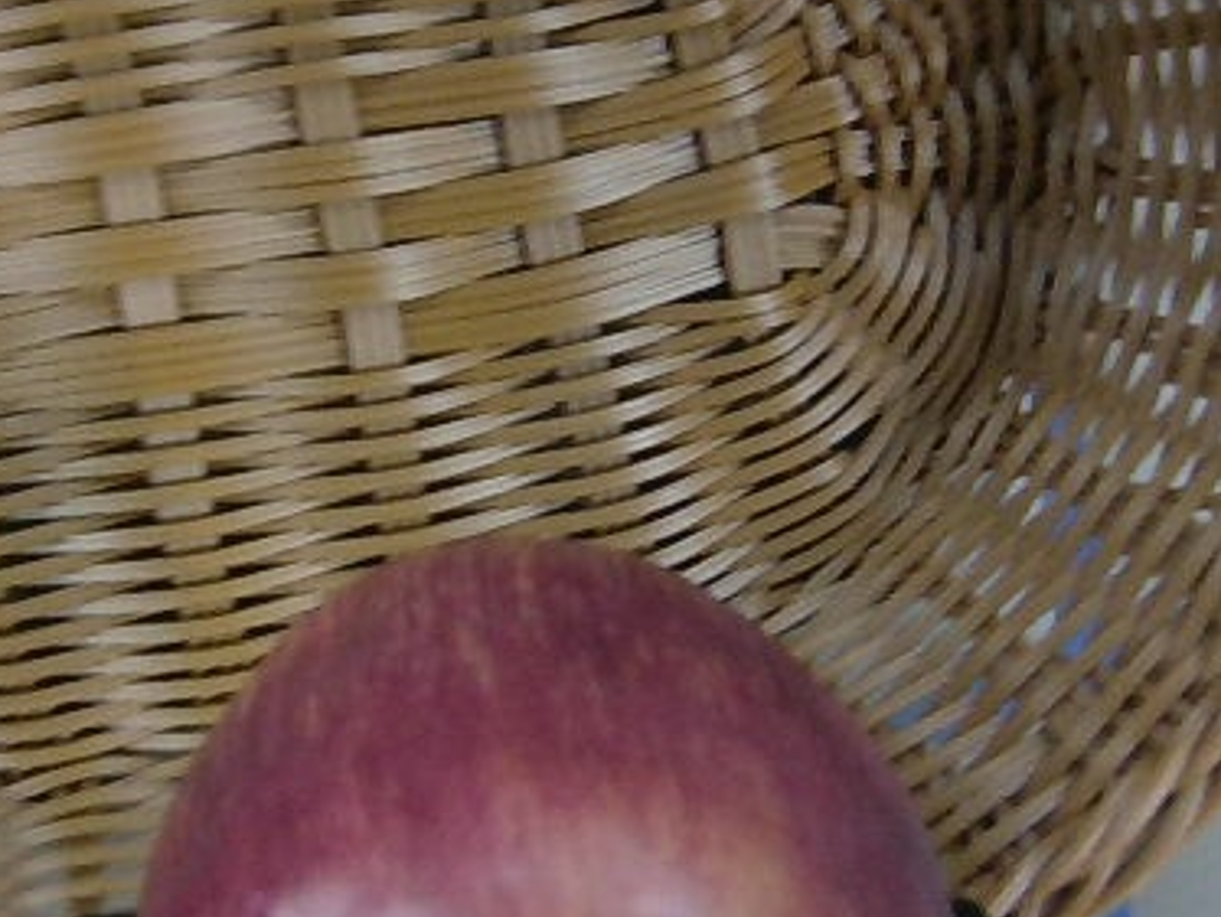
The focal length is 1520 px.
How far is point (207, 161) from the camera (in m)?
0.23
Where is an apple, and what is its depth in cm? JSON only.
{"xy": [546, 902], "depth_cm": 10.9}
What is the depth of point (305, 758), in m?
0.12
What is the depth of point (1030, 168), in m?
0.26
